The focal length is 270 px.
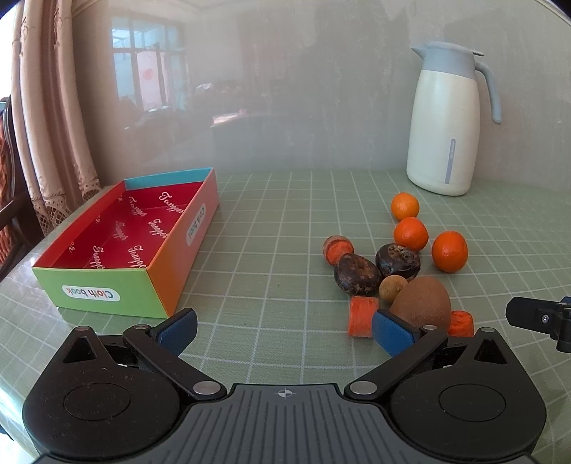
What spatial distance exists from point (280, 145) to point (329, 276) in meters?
0.353

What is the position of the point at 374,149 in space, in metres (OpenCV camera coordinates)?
(0.182, -0.196, 0.495)

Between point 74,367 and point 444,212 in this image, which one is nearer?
point 74,367

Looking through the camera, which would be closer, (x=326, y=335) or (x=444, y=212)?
(x=326, y=335)

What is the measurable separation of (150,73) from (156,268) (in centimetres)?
51.1

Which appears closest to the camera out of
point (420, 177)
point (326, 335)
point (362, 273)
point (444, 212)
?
point (326, 335)

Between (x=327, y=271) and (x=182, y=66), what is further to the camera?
(x=182, y=66)

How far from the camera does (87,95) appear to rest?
465 mm

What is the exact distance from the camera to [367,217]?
35.0 centimetres

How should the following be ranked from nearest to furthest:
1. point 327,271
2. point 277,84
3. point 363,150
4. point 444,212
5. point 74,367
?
point 74,367
point 327,271
point 444,212
point 277,84
point 363,150

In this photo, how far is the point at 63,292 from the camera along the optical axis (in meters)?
0.199

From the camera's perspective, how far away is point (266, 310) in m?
0.226

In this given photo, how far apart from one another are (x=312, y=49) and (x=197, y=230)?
39.9 cm

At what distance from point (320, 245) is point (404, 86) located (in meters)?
0.382

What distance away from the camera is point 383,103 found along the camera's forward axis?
1.448 ft

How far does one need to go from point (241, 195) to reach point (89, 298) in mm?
284

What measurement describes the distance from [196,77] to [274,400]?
58.0cm

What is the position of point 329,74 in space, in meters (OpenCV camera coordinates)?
(0.084, -0.326, 0.427)

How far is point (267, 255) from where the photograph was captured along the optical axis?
0.291 metres

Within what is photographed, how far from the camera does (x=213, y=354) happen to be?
0.617ft

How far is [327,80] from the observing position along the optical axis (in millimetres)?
434

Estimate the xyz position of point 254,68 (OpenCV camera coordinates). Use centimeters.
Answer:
(-6.0, -34.6, 43.4)

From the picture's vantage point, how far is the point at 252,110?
48.3cm
